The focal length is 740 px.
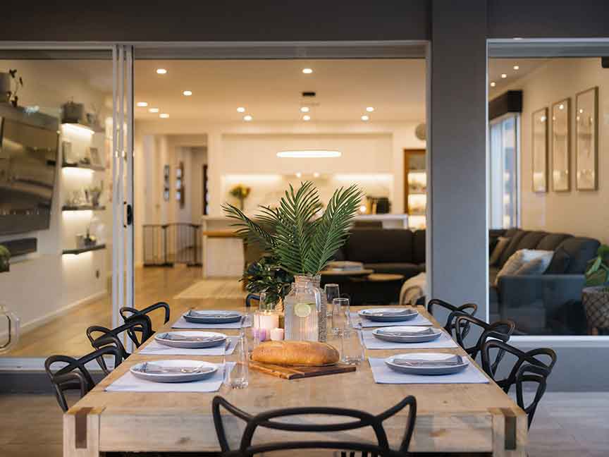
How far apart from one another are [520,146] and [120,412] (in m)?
4.10

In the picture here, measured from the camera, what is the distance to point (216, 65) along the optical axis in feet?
21.8

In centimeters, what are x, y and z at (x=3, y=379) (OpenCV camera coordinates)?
(-199, 100, 490)

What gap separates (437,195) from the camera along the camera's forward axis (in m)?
4.87

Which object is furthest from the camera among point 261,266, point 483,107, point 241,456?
point 483,107

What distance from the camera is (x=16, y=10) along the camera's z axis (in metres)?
4.84

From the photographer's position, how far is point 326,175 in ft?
44.5

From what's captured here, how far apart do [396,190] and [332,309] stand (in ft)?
33.8

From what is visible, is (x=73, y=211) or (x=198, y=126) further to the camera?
(x=198, y=126)

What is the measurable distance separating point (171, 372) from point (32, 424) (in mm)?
2337

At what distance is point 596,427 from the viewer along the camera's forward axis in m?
4.09

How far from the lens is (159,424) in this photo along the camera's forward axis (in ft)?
6.24

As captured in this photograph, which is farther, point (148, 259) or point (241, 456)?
point (148, 259)

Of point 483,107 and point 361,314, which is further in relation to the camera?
point 483,107

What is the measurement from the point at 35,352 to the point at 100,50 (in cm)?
210

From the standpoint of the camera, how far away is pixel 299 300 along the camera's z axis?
2.58 meters

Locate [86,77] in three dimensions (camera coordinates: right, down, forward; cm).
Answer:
(-150, -104, 508)

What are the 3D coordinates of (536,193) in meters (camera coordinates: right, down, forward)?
(1.65, -0.25, 5.27)

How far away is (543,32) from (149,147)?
1092 centimetres

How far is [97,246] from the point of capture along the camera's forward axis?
527cm

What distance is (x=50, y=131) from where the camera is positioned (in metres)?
5.14

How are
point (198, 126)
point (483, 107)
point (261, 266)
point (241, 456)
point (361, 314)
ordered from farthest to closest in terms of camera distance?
point (198, 126), point (483, 107), point (361, 314), point (261, 266), point (241, 456)

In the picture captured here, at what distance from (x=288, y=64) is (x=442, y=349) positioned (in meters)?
4.26
